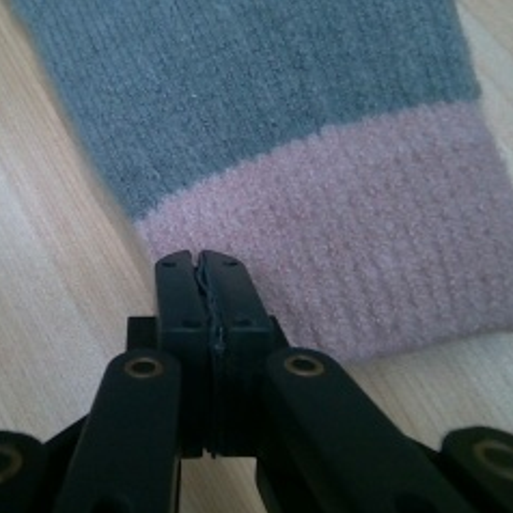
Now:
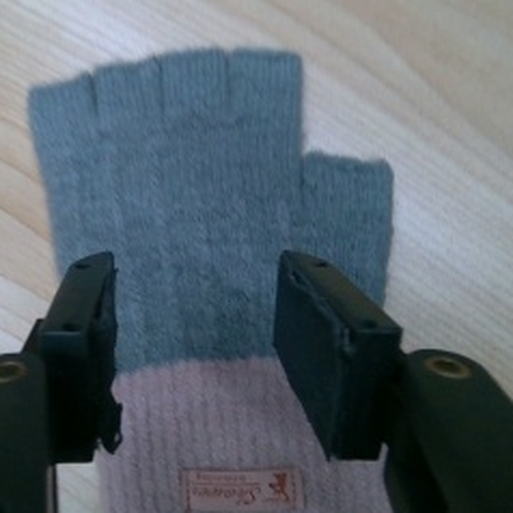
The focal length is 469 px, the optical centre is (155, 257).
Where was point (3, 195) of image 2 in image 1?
out of view
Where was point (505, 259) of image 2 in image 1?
out of view
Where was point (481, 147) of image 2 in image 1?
out of view
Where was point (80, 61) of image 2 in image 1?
out of view
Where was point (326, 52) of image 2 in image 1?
out of view
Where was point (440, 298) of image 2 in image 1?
out of view
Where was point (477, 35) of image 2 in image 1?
out of view
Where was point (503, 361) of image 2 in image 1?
out of view
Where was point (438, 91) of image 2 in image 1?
out of view
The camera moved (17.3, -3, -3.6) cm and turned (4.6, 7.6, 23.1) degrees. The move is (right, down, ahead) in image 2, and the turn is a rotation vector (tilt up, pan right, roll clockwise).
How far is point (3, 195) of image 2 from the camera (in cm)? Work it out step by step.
Same point in image 1: out of view, so can't triangulate
Depth ≈ 15.8 cm
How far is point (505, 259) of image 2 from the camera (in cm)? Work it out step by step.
Same point in image 1: out of view, so can't triangulate
Depth ≈ 14.4 cm
